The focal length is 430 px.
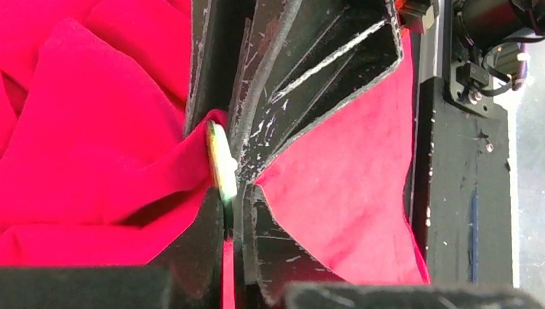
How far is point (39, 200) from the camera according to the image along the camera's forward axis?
0.198m

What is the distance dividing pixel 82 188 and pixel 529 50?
1.821ft

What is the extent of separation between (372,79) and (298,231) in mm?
180

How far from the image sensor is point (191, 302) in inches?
1.69

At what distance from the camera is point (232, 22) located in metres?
0.149

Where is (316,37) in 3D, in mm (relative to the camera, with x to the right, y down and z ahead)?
(15, -40, 147)

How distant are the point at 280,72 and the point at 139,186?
80 millimetres

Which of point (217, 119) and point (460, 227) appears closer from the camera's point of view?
point (217, 119)

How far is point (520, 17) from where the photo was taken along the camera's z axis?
0.418m

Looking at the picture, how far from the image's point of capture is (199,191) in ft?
0.551

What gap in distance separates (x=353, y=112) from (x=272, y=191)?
0.109 meters

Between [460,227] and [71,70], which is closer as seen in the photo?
[71,70]

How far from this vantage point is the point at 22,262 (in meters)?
0.188

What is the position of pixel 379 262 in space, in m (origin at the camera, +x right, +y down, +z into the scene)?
(0.084, 0.085, 0.351)

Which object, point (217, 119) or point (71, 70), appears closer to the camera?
point (217, 119)

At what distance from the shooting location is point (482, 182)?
441 mm

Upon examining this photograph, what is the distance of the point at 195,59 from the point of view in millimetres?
152

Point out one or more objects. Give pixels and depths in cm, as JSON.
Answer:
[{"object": "brooch", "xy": [220, 162], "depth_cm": 14.3}]
